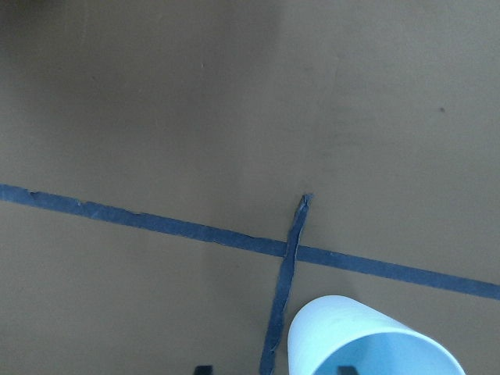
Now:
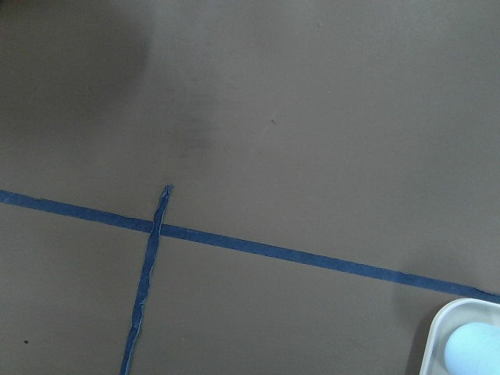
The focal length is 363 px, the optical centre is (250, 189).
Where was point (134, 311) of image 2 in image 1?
[263, 360]
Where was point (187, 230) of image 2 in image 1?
[331, 254]
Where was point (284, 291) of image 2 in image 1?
[455, 332]
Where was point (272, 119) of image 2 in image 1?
[440, 108]
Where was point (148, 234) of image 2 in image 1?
[280, 259]
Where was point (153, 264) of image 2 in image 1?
[287, 298]
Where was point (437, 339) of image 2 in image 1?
out of view
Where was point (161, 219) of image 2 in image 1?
[297, 239]
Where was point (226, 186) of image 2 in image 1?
[382, 195]
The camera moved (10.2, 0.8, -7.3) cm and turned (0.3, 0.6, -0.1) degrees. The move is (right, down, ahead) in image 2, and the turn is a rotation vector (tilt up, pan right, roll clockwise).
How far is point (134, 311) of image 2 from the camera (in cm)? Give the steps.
Same point in image 1: (263, 360)
Lens distortion: small
Corrected for the turn = (263, 360) rotated by (-0.3, -0.6, 0.1) degrees = (259, 362)
Shift in x = 259 - 134 = 125 px
Pixels from centre = 259 - 250 = 9 px
Depth = (focal length * move right - pixels from centre * move ahead) / shift = (363 * 10.2 - 9 * (-7.3)) / 125 = (3702.6 - (-65.7)) / 125 = 3768.3 / 125 = 30.1 cm
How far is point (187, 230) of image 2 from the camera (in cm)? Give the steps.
Same point in image 1: (331, 254)
Lens distortion: small
Corrected for the turn = (331, 254) rotated by (-0.3, -0.6, 0.1) degrees = (327, 256)
Shift in x = 327 - 187 = 140 px
Pixels from centre = 327 - 250 = 77 px
Depth = (focal length * move right - pixels from centre * move ahead) / shift = (363 * 10.2 - 77 * (-7.3)) / 140 = (3702.6 - (-562.1)) / 140 = 4264.7 / 140 = 30.5 cm
